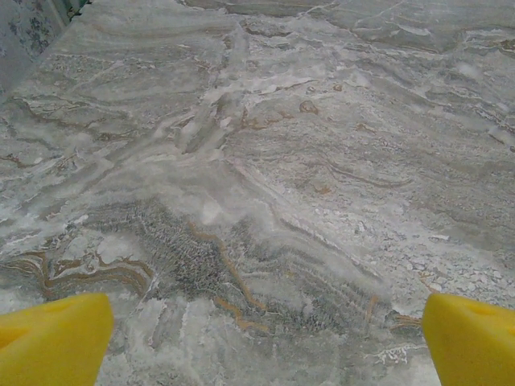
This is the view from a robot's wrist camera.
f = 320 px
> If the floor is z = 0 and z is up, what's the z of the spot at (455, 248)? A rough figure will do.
0 centimetres
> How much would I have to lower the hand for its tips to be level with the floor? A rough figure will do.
5 centimetres
